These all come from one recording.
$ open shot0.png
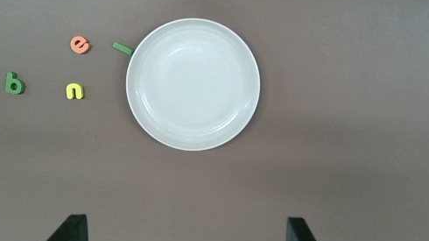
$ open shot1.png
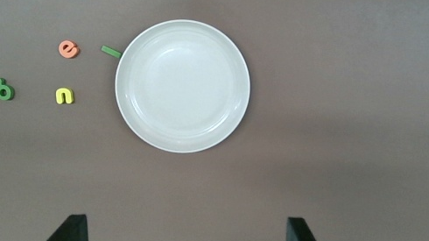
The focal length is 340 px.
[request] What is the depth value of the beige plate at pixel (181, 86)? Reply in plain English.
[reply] 20.4 inches from the camera.
